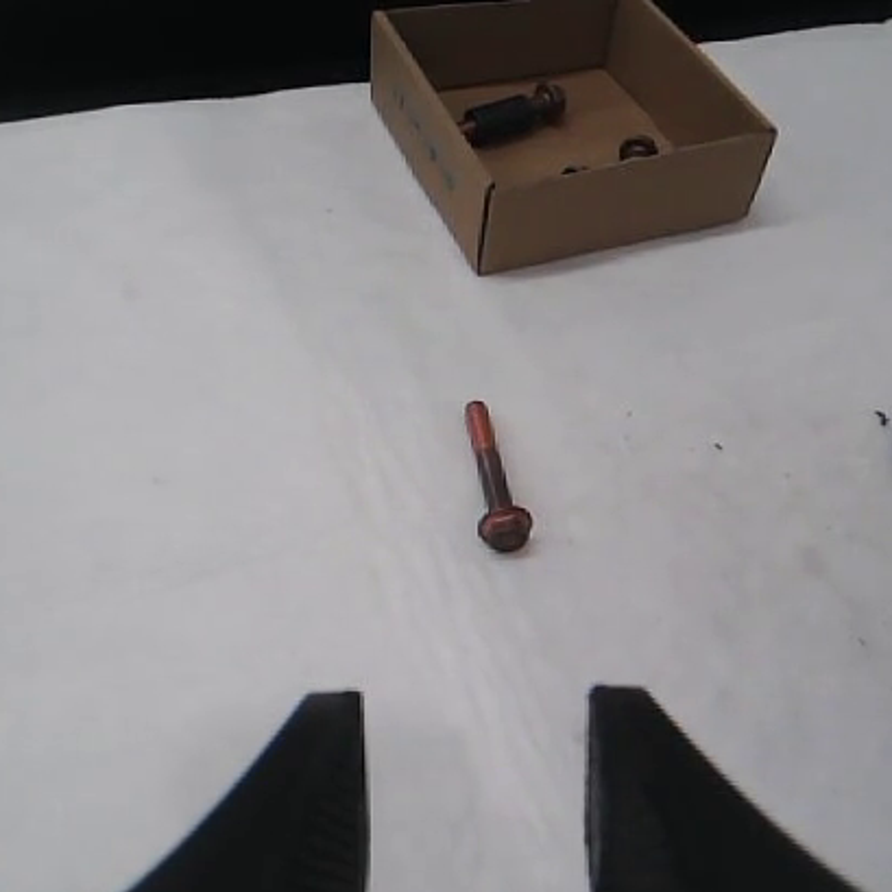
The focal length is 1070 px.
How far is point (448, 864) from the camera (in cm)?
31.8
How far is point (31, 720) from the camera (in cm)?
33.5
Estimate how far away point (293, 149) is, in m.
0.546
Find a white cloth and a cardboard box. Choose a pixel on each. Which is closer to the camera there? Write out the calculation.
White cloth: pixel (118, 380), depth: about 43.0 cm
Cardboard box: pixel (631, 75), depth: about 60.0 cm
Compare the depths: 43.0 < 60.0
Closer to the camera: white cloth
